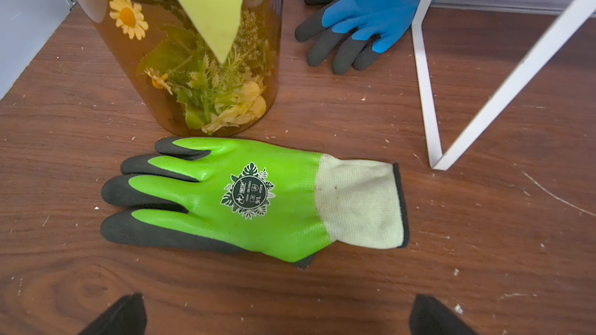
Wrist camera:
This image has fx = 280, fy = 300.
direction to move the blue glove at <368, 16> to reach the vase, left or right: left
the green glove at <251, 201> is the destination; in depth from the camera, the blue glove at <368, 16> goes closer
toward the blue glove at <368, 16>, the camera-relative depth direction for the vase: farther
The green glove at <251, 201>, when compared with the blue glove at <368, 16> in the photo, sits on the left.
